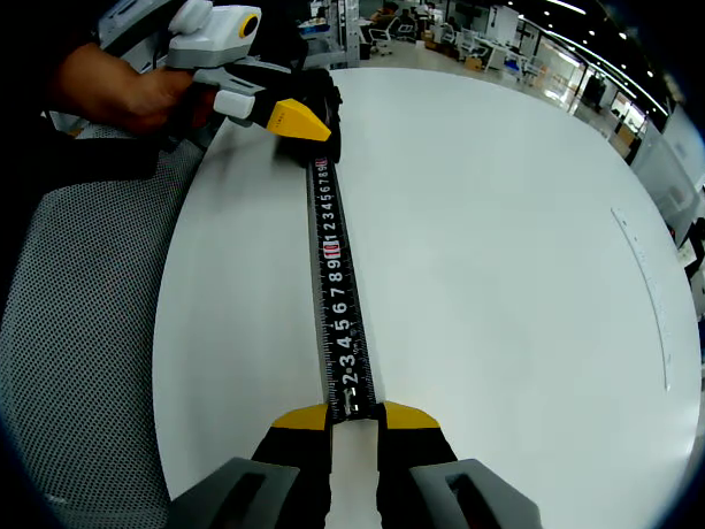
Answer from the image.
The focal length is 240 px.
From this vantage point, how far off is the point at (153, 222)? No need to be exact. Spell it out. one hundred ninety-five millimetres
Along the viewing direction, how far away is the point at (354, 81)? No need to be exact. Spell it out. three hundred thirty-seven millimetres
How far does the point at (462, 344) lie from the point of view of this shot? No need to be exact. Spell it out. one hundred thirty-five millimetres
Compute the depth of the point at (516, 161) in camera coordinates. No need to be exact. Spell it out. two hundred twenty-four millimetres
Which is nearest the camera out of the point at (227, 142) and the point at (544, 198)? the point at (544, 198)
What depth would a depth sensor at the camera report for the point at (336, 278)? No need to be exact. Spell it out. one hundred thirty-six millimetres
